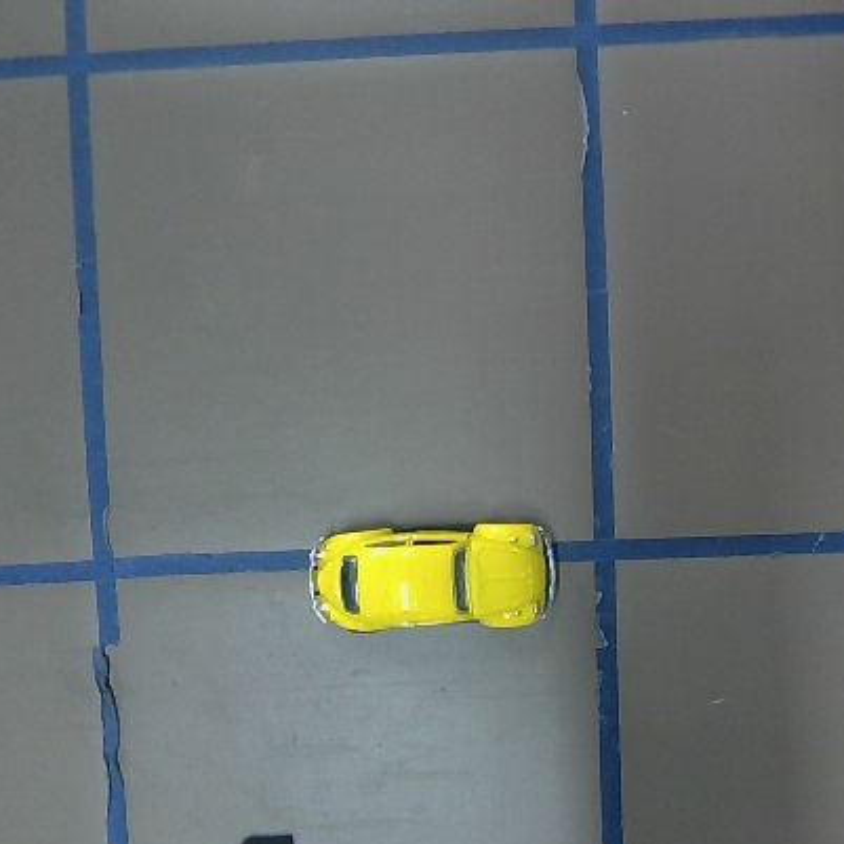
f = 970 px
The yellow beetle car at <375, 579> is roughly forty-three millimetres across.
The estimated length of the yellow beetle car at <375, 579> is one hundred fifteen millimetres.
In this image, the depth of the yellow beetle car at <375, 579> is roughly four hundred thirty-seven millimetres.
